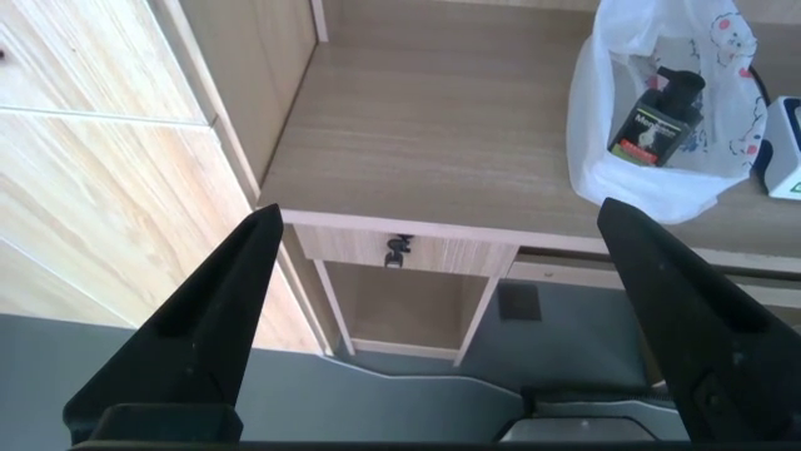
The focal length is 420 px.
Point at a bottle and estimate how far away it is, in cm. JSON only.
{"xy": [663, 120], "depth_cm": 41.7}
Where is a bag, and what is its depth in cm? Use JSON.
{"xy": [682, 35], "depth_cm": 54.7}
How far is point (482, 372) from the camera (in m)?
1.044
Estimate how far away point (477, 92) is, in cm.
57.5
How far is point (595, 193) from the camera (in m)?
0.445
